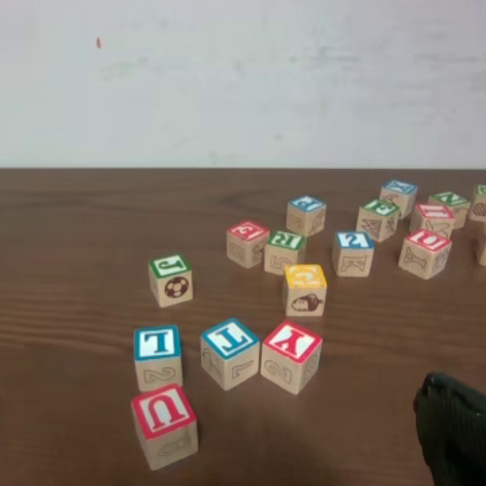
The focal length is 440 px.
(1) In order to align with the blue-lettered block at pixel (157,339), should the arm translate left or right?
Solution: Confirmed: left.
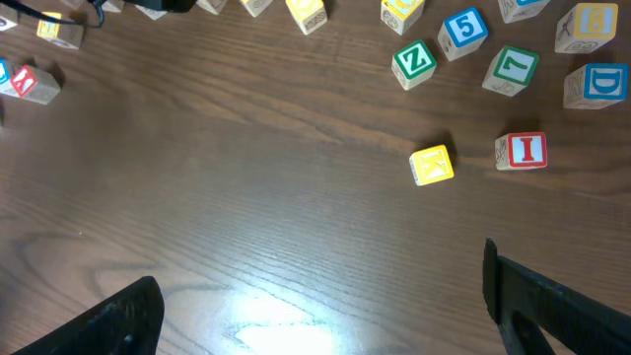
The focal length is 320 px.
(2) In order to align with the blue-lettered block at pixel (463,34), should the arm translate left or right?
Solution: Confirmed: right.
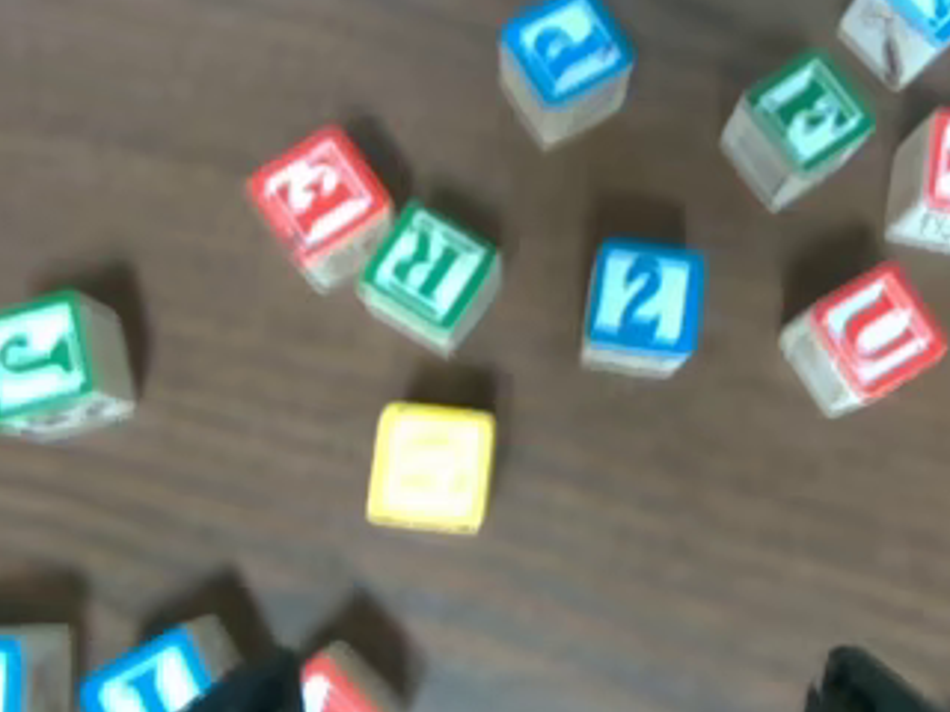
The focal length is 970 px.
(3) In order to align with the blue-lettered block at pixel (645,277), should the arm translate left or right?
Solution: Confirmed: right.
